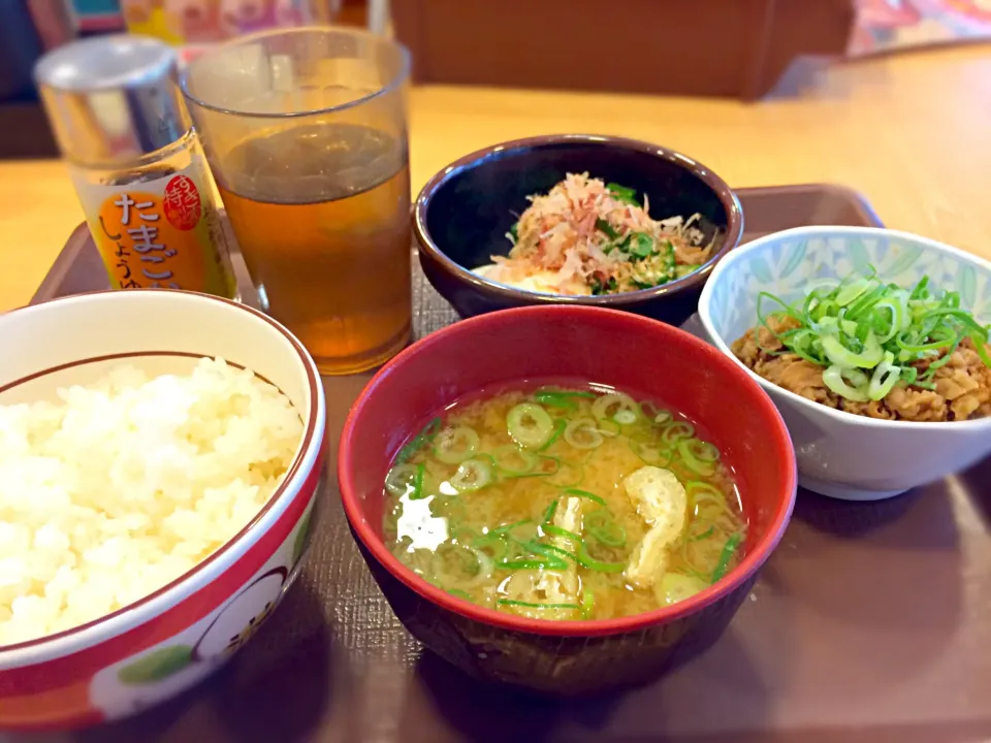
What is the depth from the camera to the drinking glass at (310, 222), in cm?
29.4
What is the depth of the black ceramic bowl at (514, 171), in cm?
33.7
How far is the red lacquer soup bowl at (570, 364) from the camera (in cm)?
22.6
